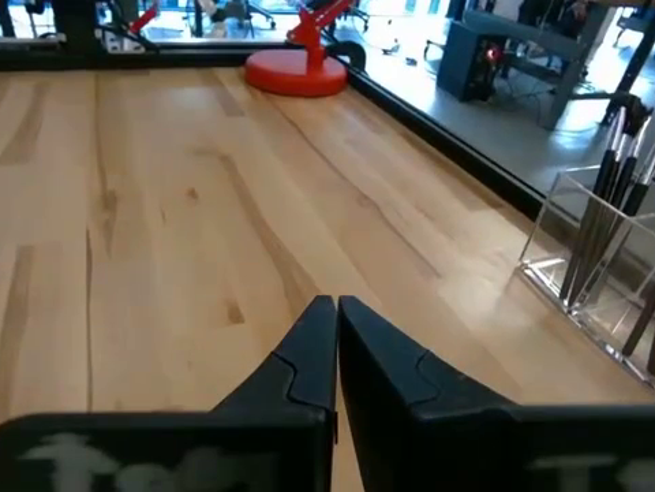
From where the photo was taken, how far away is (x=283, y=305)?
0.917 ft

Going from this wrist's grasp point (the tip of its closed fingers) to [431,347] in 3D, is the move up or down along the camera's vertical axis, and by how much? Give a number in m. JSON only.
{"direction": "down", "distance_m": 0.043}

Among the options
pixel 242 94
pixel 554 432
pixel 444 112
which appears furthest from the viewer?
pixel 444 112

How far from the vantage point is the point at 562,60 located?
3225 mm

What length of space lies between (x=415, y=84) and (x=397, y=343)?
3890 millimetres

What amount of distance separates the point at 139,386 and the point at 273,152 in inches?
11.33

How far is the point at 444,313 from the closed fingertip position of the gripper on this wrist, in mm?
197

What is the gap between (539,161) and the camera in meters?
2.642

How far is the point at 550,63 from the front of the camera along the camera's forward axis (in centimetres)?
334.4

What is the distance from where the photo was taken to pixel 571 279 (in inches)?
12.17

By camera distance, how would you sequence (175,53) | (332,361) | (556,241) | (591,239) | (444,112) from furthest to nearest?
(444,112)
(175,53)
(556,241)
(591,239)
(332,361)

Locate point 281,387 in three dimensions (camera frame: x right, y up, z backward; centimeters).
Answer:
(-0.7, -2.0, -6.3)

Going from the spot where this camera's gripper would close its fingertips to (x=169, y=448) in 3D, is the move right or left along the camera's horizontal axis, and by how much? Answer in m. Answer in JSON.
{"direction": "left", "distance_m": 0.016}

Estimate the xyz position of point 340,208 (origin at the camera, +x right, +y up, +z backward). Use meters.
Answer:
(0.010, 0.032, -0.381)

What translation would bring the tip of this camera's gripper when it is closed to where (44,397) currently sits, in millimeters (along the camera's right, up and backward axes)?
(-142, -56, -97)

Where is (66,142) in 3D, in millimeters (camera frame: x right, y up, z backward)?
(-256, 101, -417)

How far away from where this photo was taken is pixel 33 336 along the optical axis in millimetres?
234

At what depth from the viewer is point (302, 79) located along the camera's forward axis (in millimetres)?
588

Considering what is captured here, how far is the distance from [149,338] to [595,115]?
13.110ft

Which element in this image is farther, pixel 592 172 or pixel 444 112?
pixel 444 112

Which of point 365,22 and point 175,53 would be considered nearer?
point 175,53

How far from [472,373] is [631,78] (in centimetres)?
388.6

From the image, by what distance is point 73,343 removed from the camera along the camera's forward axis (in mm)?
234

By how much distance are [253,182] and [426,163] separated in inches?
7.43

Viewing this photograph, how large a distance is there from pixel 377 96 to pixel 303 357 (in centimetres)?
58.0

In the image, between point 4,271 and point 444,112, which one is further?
point 444,112

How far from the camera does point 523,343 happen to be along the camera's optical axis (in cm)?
28.0
